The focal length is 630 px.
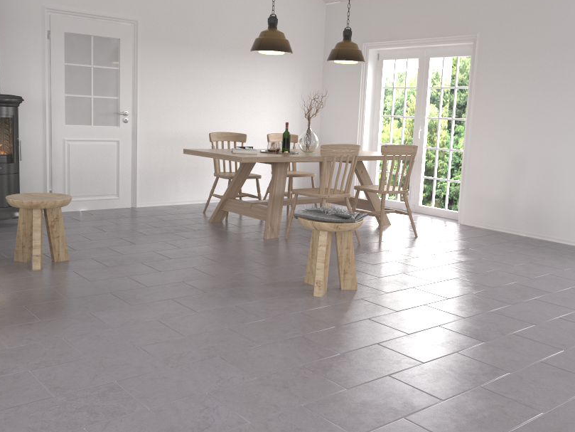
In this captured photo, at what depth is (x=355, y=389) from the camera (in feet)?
8.72

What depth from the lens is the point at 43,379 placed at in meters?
2.64

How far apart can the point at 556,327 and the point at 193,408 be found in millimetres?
2220

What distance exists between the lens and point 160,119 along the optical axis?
7265mm

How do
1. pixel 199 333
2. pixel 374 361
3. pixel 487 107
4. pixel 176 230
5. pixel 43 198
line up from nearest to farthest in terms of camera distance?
pixel 374 361, pixel 199 333, pixel 43 198, pixel 176 230, pixel 487 107

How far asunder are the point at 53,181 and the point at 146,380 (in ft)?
14.7

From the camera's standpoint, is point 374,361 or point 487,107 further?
point 487,107

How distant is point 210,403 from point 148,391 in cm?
27

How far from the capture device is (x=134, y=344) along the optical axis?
3070 millimetres

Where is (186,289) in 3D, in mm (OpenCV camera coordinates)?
(-642, 466, 4036)

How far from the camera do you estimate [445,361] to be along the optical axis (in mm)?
3008

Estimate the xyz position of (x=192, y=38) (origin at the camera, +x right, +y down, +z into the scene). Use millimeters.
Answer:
(-1111, -2066, 7358)

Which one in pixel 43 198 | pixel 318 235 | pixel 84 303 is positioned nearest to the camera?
pixel 84 303

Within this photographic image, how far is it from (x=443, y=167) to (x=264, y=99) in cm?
244

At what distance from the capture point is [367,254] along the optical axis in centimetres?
528

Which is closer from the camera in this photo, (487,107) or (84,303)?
(84,303)

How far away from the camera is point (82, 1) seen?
6.50 m

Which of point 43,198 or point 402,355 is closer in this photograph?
point 402,355

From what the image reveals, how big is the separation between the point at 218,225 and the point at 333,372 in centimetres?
368

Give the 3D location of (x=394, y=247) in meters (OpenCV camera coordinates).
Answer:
(0.95, 0.28, 5.62)

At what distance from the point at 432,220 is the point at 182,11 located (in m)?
3.74

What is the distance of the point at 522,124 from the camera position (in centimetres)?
641

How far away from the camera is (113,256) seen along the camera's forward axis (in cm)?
483
